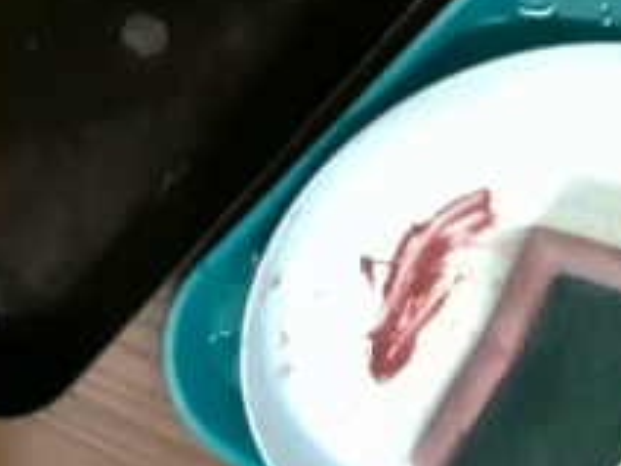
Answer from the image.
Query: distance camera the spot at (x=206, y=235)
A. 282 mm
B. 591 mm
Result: A. 282 mm
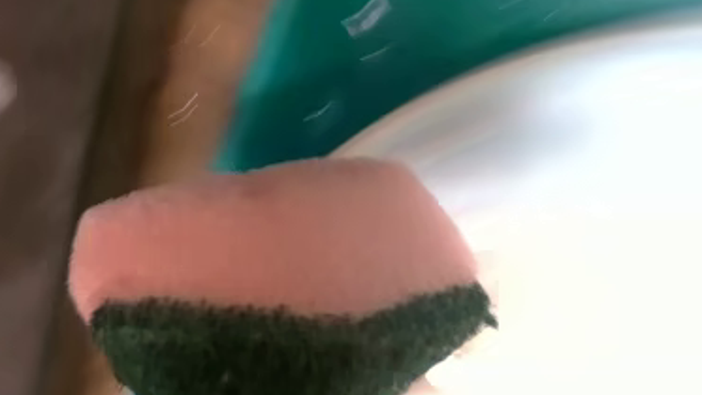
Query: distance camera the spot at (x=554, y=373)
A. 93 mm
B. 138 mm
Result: B. 138 mm
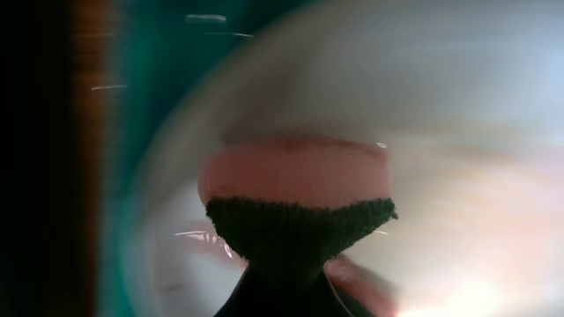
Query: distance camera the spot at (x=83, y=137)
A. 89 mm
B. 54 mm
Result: A. 89 mm
